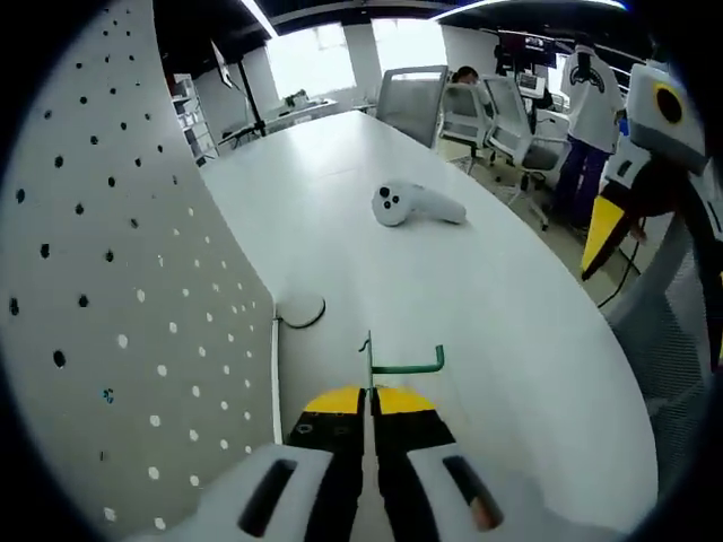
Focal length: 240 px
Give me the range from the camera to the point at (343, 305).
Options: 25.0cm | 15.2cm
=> 25.0cm
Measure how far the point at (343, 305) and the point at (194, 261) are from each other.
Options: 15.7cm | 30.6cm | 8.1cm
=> 15.7cm
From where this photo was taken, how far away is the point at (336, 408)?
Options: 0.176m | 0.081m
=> 0.081m
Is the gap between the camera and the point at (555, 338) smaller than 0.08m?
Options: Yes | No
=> No
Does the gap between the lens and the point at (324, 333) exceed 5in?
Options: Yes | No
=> Yes
